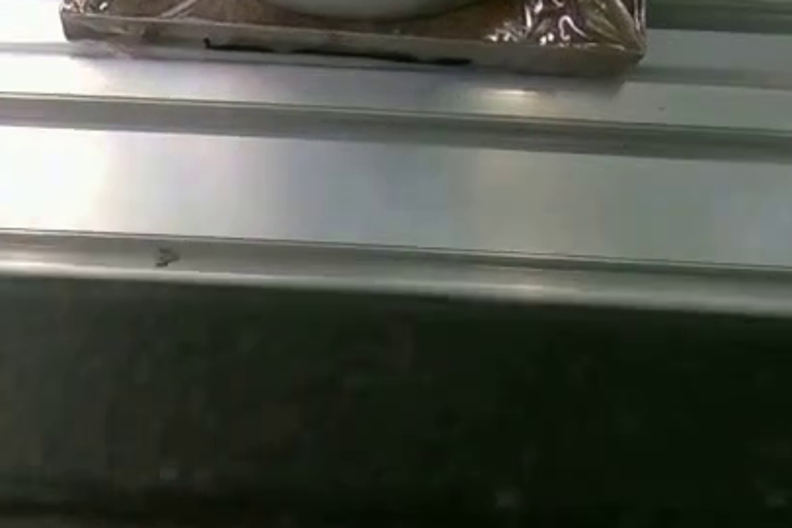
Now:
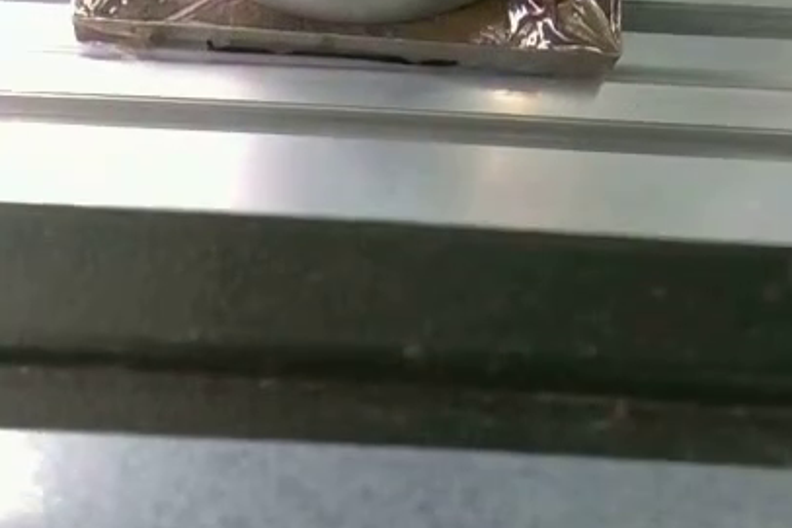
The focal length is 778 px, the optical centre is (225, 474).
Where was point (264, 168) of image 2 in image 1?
[264, 176]
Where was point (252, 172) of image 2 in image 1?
[252, 180]
